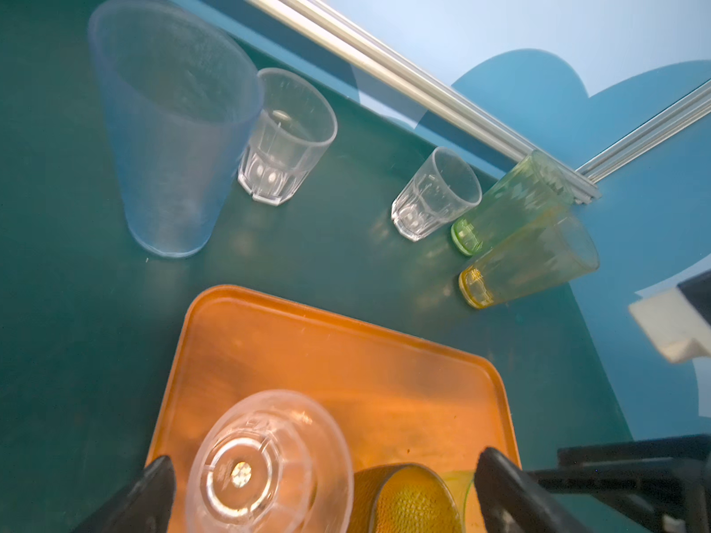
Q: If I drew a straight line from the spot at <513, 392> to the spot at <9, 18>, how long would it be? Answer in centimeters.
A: About 65.3 centimeters, straight-line.
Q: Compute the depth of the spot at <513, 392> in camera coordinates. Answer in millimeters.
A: 418 millimeters from the camera.
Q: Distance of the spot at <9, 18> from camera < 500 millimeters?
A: Yes.
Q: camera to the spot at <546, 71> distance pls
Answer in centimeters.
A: Roughly 55.4 centimeters from the viewpoint.
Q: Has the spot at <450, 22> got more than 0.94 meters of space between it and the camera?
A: No.
